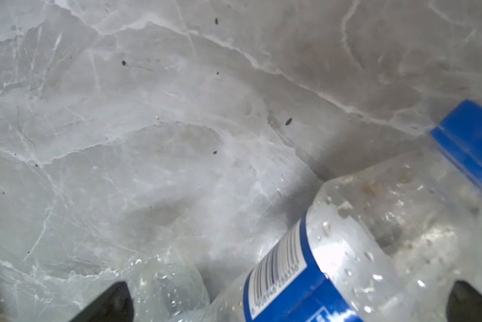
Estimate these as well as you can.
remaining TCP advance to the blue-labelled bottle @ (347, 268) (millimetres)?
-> 12 mm.
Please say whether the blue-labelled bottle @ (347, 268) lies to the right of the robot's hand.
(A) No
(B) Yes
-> B
